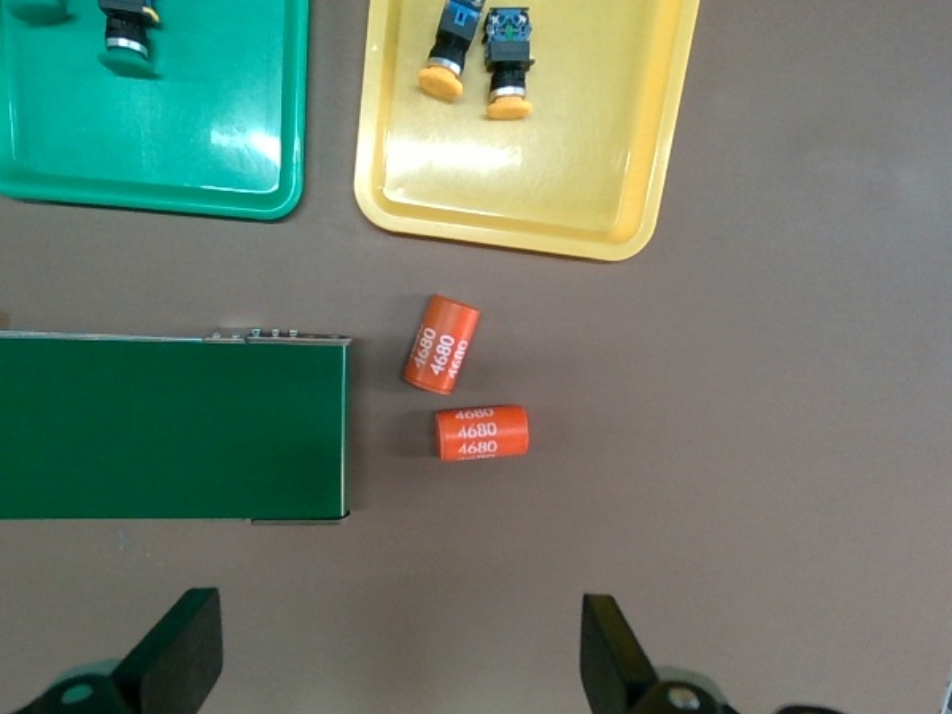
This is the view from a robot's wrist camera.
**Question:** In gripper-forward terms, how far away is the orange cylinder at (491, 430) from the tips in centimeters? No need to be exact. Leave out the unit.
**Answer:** 39

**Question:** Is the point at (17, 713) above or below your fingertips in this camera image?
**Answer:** below

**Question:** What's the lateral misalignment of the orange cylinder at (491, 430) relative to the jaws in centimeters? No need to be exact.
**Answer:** 5 to the right

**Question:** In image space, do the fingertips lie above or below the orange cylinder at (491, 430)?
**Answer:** below

